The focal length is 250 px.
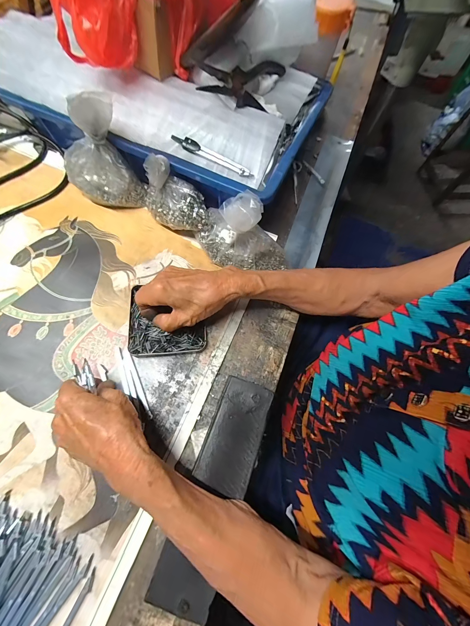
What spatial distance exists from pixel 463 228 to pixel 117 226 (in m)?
1.729

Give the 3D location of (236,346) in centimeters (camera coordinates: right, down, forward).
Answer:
(0.2, 4.4, 32.8)

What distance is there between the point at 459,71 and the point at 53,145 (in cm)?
231.3

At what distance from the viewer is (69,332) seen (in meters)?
0.323

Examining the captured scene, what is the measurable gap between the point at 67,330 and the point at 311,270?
1.051 ft

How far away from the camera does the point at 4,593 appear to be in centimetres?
22.8

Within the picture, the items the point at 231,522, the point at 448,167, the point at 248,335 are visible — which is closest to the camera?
the point at 231,522

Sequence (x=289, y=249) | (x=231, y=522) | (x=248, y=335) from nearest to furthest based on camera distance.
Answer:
(x=231, y=522), (x=248, y=335), (x=289, y=249)

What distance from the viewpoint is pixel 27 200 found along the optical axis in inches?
15.44

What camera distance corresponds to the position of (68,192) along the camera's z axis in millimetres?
394

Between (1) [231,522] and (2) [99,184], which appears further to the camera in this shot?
(2) [99,184]

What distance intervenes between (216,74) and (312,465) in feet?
1.587

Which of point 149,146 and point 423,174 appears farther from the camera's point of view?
point 423,174

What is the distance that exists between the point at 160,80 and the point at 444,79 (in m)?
2.195

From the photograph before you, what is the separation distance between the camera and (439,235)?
135.0 cm

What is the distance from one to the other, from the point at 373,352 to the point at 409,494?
5.02 inches

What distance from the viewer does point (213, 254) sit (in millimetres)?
357

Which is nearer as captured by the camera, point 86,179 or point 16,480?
point 16,480

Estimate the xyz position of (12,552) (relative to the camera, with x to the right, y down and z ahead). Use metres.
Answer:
(-0.209, 0.225, 0.237)

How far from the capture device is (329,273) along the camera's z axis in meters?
0.319

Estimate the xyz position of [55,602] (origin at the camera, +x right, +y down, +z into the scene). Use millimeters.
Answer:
(-164, 265, 231)

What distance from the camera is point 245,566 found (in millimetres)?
203

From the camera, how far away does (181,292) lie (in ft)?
0.875
